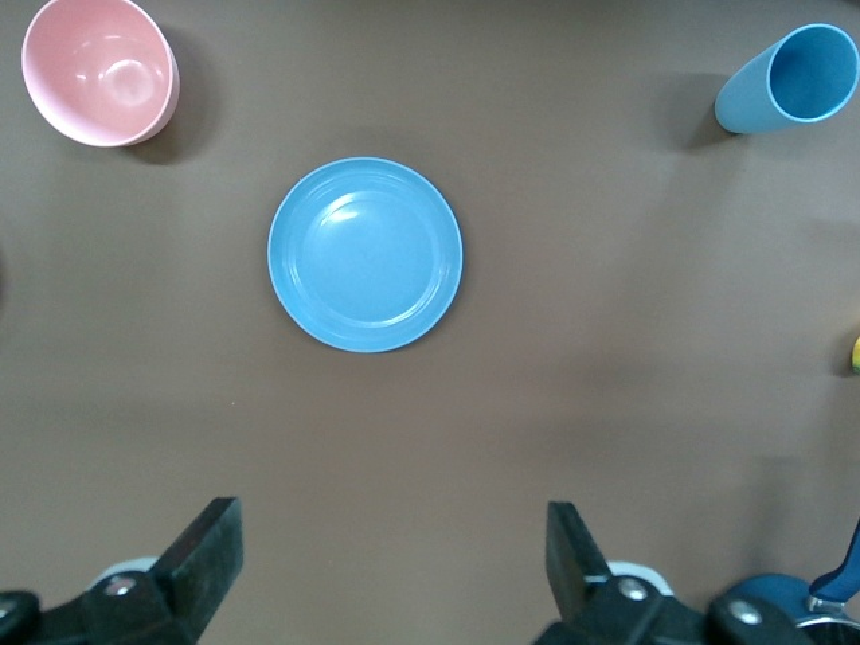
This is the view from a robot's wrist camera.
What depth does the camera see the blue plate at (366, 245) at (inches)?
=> It's 21.7 in away.
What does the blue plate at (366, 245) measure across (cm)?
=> Approximately 20.0 cm.
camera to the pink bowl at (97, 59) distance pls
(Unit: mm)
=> About 509 mm from the camera.
